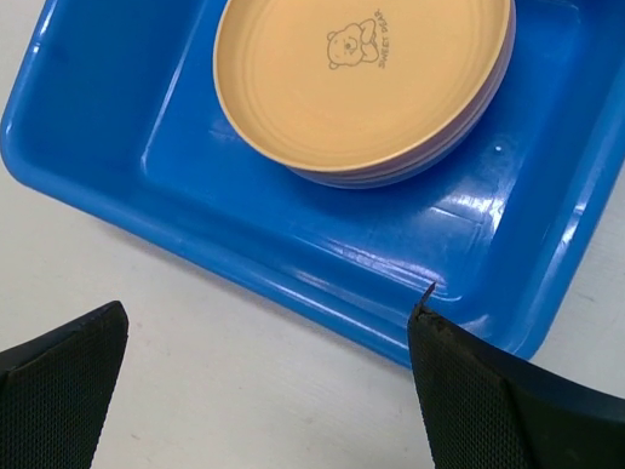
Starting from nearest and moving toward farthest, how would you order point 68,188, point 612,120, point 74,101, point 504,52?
point 612,120
point 504,52
point 68,188
point 74,101

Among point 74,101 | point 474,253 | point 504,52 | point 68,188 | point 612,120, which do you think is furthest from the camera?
point 74,101

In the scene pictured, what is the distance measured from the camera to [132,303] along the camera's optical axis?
438 millimetres

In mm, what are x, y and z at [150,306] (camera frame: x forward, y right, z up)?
(432, -151, -67)

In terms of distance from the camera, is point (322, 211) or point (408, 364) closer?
point (408, 364)

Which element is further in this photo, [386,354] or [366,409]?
[366,409]

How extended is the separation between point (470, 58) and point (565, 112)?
0.072 meters

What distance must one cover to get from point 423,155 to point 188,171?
0.224 meters

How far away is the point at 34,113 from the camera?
0.362m

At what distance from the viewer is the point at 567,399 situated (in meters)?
0.076

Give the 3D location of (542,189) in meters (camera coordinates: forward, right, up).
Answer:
(0.291, 0.136, 0.026)

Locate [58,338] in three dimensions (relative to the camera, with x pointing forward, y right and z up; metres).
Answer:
(0.104, -0.058, -0.024)

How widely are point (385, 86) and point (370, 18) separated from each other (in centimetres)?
5.3

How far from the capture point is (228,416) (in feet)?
1.294

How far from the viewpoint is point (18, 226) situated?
0.496 metres

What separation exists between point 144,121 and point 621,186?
0.394 m

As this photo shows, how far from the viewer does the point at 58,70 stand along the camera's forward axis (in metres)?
0.369

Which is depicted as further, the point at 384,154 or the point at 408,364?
the point at 384,154

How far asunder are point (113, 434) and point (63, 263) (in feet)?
0.584

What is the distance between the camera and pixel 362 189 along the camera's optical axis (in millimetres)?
384

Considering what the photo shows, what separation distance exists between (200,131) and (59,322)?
241mm

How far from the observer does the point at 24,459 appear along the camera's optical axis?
0.086 meters

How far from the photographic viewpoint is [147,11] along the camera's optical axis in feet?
1.372
